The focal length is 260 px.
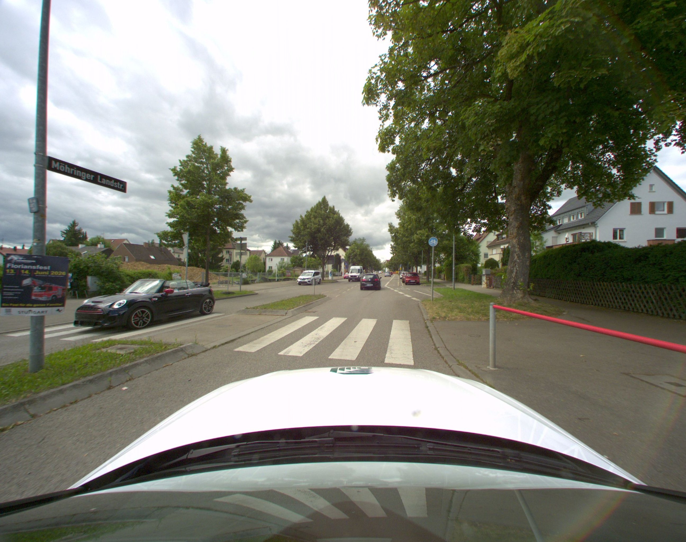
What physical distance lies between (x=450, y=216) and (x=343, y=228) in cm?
2810

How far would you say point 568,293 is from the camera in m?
10.9

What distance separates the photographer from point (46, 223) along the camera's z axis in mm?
3673

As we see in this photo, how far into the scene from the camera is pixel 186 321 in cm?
821

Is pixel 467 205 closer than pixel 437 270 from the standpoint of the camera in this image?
Yes

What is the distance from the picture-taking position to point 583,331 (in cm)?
576

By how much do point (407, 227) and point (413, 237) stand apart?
150 cm

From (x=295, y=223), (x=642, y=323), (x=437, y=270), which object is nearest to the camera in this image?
(x=642, y=323)

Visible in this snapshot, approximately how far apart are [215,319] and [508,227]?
10.7 metres

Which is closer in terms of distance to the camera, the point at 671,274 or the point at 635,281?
the point at 671,274

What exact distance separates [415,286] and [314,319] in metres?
19.0

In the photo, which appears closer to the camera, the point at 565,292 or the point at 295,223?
the point at 565,292

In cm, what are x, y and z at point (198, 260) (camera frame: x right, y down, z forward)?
(-4429, -279, 7632)

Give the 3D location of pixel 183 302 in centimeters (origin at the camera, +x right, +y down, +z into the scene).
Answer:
(-556, 112, 868)

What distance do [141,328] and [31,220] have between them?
466 cm

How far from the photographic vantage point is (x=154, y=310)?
25.1 ft

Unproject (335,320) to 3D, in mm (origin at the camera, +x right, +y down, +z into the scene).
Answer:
(-388, 1582, 8141)

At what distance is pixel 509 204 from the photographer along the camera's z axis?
9196 mm

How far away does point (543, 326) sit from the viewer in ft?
20.8

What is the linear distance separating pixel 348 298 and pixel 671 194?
1439 inches

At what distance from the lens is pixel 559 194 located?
14100 millimetres

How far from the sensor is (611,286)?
879cm

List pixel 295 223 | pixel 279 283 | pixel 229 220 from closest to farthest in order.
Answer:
pixel 229 220 → pixel 279 283 → pixel 295 223
